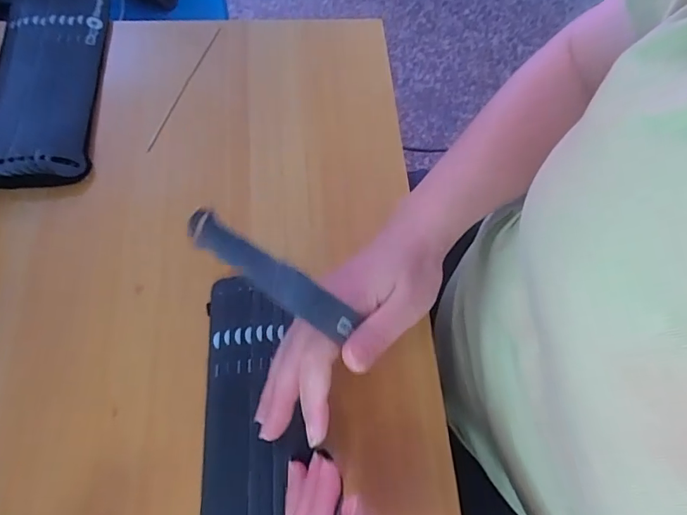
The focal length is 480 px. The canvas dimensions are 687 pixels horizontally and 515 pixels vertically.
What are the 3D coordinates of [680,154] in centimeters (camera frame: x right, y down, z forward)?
(13.3, -4.2, 19.2)

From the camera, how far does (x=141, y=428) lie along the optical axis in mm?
329

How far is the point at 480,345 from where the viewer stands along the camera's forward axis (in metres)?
0.339

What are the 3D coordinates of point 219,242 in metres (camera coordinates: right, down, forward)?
(-0.077, -0.010, 0.296)

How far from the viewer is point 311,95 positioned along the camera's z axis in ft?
1.476

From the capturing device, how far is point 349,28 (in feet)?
1.527

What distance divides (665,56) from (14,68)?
1.596 ft

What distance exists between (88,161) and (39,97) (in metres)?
0.077

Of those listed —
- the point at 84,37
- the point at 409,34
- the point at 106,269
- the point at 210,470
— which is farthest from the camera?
the point at 409,34

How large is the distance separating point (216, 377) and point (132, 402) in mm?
60

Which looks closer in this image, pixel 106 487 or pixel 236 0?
pixel 106 487

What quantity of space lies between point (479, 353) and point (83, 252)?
11.84 inches

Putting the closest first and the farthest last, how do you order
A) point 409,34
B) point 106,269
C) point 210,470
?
point 210,470, point 106,269, point 409,34

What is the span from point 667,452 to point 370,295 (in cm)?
14.6

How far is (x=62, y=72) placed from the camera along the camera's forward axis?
405mm

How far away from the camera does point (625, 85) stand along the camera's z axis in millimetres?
220

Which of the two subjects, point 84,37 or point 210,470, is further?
point 84,37

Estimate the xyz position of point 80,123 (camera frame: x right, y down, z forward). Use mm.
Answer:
(-218, -112, 380)

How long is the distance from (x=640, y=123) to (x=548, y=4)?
62.95 inches

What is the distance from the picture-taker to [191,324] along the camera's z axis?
13.58 inches

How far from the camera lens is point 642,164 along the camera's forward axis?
202 mm

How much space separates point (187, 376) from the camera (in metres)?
0.336

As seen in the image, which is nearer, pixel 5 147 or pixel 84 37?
pixel 5 147
